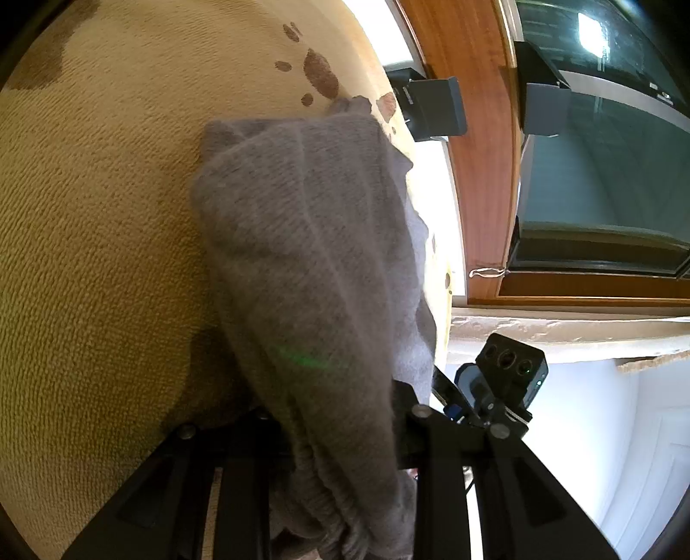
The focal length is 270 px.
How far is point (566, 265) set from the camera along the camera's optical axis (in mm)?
688

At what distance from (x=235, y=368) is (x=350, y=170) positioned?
0.087 metres

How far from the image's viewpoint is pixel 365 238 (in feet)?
0.330

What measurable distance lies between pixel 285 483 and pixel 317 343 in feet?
0.180

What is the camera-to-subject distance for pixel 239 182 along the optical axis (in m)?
0.067

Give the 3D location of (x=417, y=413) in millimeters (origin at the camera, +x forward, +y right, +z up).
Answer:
(85, 28, -43)

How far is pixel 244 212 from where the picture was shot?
68mm

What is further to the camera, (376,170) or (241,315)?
(376,170)

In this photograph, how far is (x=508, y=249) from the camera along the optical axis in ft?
1.737

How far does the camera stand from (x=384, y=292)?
0.104 meters

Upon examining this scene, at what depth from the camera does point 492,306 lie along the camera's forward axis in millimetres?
873

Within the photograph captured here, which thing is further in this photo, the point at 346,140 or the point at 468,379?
the point at 468,379

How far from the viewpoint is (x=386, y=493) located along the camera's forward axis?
0.070 m

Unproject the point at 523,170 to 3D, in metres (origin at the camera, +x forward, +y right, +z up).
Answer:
(0.397, 0.371, 0.245)

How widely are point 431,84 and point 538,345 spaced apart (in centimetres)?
99.3

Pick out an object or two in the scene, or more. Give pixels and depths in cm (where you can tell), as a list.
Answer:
- grey knit garment (311, 241): 7.6 cm
- tan blanket (99, 224)

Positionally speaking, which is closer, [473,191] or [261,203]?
[261,203]

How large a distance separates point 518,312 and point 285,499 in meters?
1.014
